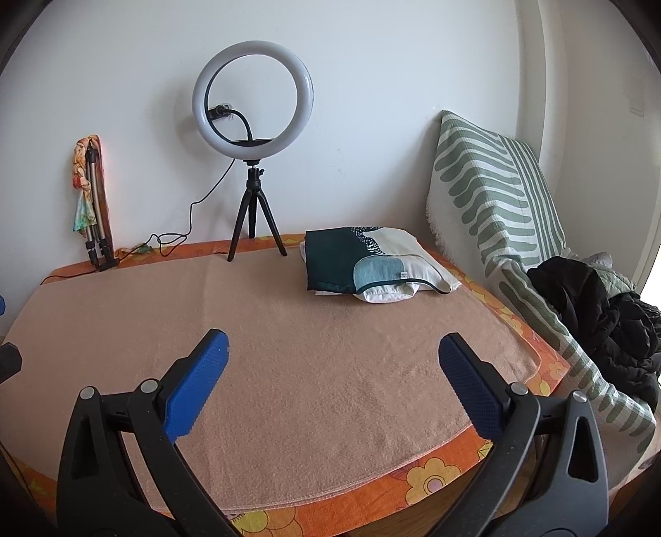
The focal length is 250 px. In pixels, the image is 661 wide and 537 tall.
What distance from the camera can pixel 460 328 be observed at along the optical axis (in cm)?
39.1

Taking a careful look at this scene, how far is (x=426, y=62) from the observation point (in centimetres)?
55.2

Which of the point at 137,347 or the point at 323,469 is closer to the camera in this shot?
the point at 323,469

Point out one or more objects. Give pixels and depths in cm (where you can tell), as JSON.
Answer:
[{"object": "colourful cloth", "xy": [93, 207]}, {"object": "green-striped cushion", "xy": [487, 198], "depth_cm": 57.2}, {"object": "orange flowered tablecloth", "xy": [433, 474]}, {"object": "small tripod", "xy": [253, 181], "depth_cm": 50.2}]

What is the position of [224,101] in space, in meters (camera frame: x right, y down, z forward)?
(-0.245, -0.360, 0.456)

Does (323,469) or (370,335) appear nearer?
(323,469)

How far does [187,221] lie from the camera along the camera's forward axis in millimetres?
567

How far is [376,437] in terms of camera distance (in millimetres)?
225

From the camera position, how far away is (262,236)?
2.168 ft

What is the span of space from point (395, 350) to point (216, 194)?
0.523 metres

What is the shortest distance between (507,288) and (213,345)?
25.17 inches

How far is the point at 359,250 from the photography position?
0.506 meters

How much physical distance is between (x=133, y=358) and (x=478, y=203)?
813 millimetres

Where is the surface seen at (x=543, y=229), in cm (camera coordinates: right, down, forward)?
(76.4, -11.4, 67.8)

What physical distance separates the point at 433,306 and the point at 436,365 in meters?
0.146

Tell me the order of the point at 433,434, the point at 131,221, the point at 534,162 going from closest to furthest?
1. the point at 433,434
2. the point at 131,221
3. the point at 534,162

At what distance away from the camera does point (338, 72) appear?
0.514 m

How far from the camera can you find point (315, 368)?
30.8cm
